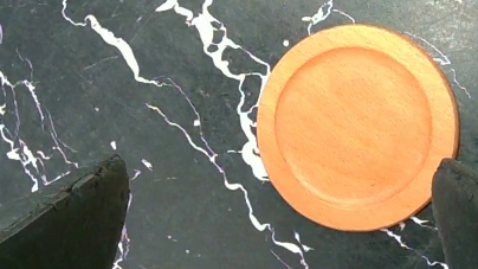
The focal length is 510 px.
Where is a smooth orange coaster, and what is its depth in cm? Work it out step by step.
Pixel: (356, 110)
Edge pixels: (357, 25), (357, 230)
Apparent size = 230 - 25 = 205 px
Actual size ≈ 8.8 cm
Distance from the camera = focal length * actual size / apparent size = 510 * 8.8 / 205 = 21.9 cm
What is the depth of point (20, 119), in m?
0.302
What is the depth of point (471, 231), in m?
0.120
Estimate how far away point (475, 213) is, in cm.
11.8
